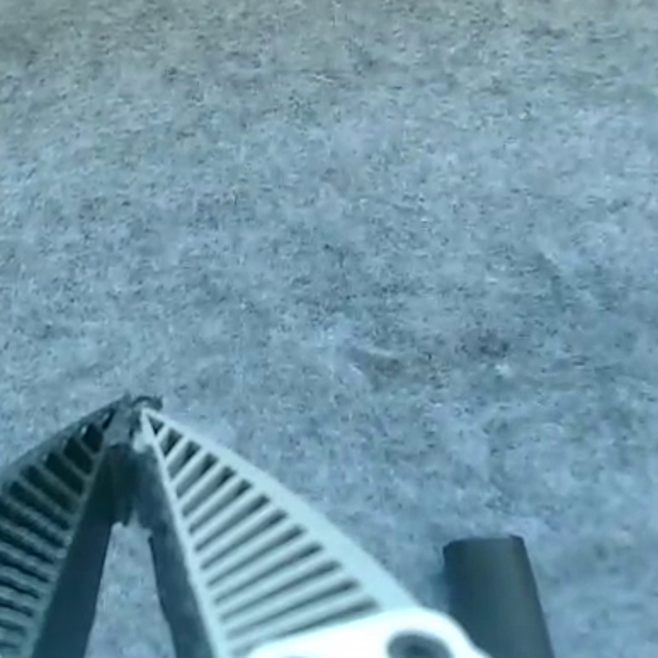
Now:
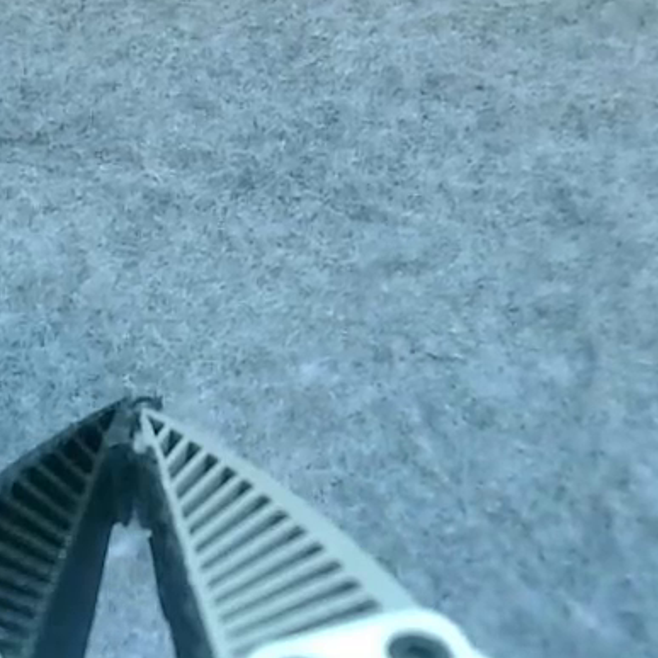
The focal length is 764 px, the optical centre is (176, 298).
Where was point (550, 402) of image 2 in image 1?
hidden
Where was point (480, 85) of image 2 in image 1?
[128, 201]
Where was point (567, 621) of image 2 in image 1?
hidden
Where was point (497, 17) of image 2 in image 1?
[132, 141]
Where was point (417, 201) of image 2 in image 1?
[92, 311]
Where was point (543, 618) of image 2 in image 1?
hidden
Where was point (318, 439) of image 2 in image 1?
hidden
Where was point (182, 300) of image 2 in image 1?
out of view
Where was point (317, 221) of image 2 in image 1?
[10, 348]
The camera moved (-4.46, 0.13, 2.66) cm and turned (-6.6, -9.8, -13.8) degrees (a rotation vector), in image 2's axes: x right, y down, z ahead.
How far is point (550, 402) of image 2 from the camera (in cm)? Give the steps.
Same point in image 1: hidden, so can't triangulate
Depth ≈ 16.9 cm
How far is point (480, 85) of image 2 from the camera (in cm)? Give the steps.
Same point in image 1: (128, 201)
Lens distortion: small
Corrected for the turn = (128, 201) rotated by (6.6, 9.8, 13.8) degrees = (294, 117)
Parallax in x = 294 − 480 = -186 px
Pixels from centre = 294 − 176 = 118 px
Depth = (focal length × move right − pixels from centre × move ahead) / parallax = (764 × (-4.46) − 118 × 2.66) / (-186) = (-3407.44 − 313.88) / (-186) = -3721.32 / (-186) = 20.0 cm
